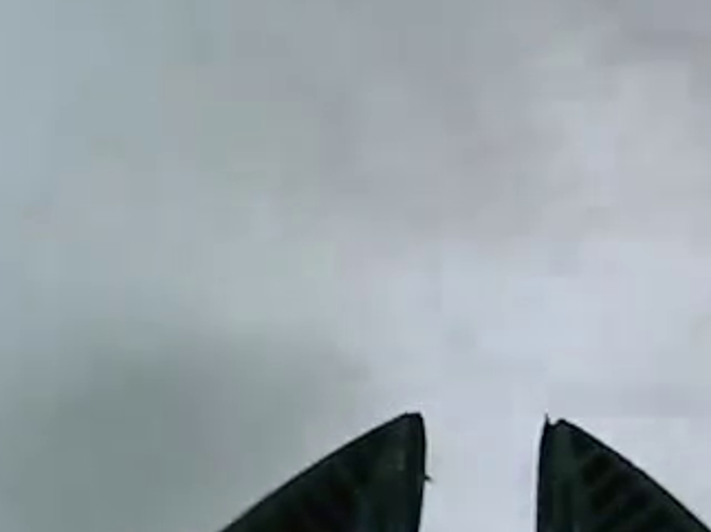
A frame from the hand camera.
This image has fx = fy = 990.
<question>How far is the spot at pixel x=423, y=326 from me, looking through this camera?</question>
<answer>I'd estimate 0.16 m.</answer>
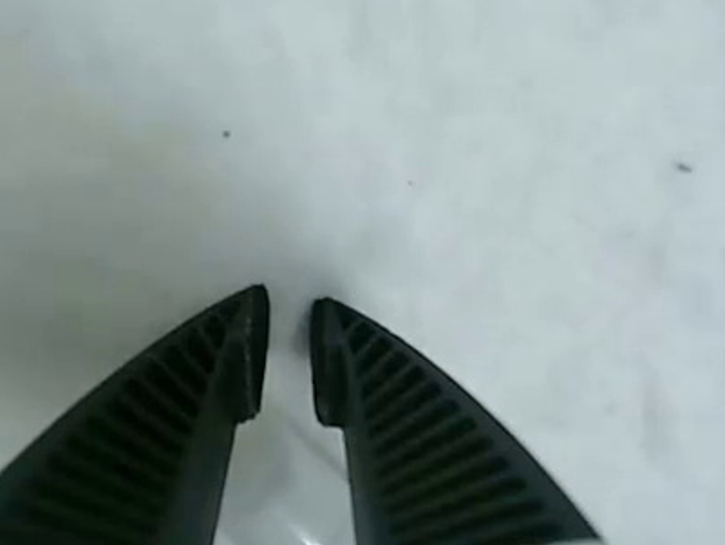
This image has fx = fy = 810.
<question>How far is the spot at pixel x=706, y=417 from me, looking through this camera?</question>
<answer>I'd estimate 0.13 m.</answer>
